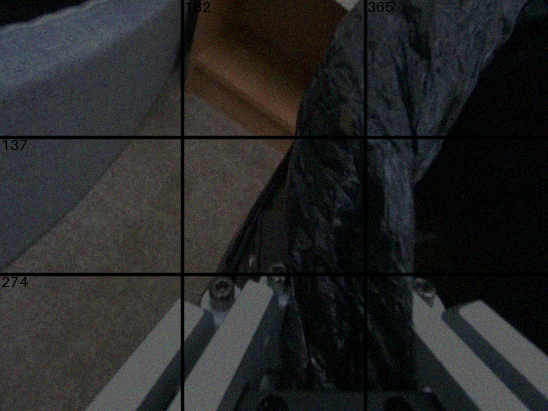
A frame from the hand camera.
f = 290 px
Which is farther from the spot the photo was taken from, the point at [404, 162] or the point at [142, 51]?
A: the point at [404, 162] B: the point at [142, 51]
B
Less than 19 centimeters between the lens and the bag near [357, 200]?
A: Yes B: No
A
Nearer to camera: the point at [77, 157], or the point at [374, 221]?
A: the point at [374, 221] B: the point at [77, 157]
A
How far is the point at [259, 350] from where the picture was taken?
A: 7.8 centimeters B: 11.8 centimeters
A
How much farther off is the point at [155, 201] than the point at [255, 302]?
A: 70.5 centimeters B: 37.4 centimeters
B
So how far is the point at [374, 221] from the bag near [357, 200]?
0.7 centimeters
